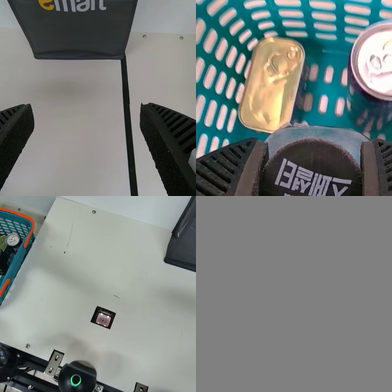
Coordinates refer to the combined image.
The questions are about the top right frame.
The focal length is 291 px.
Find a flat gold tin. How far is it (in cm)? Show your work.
Position in the image: (272, 86)
Endpoints: (263, 132), (288, 38)
Apparent span = sqrt((288 - 263)**2 + (132 - 38)**2) = 97 px
True span ~ 10.3 cm
Depth = focal length * true span / apparent span = 291 * 10.3 / 97 = 30.9 cm
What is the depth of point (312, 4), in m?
0.28
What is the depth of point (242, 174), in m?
0.10
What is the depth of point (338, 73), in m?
0.35
